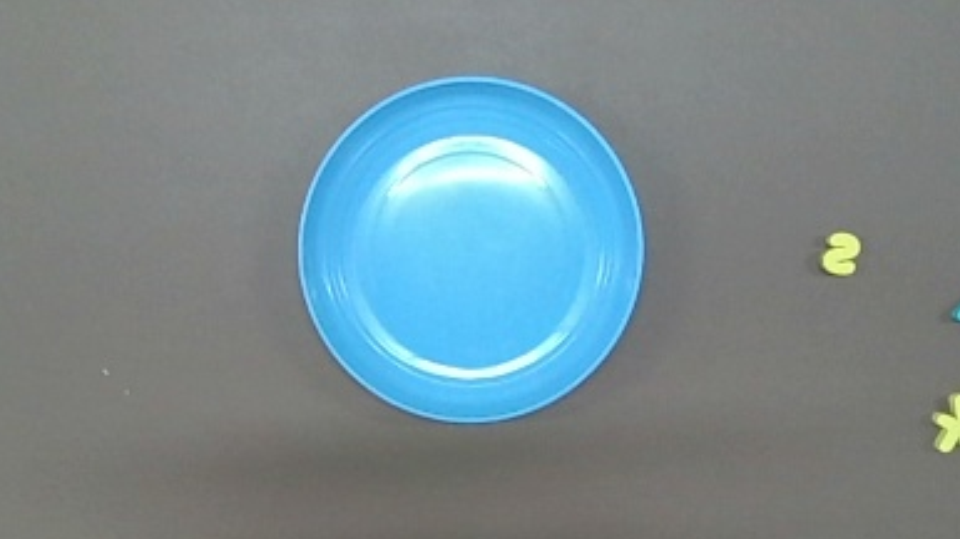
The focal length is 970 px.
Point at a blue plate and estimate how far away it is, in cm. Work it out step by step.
Location: (471, 217)
Edge pixels: (299, 249), (642, 249)
Size in the image = 642 - 299 = 343 px
Actual size: about 19.7 cm
Depth = focal length * actual size / size in the image = 970 * 19.7 / 343 = 55.7 cm
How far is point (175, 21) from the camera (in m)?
0.559
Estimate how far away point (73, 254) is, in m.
0.581
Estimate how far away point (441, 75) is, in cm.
56.1
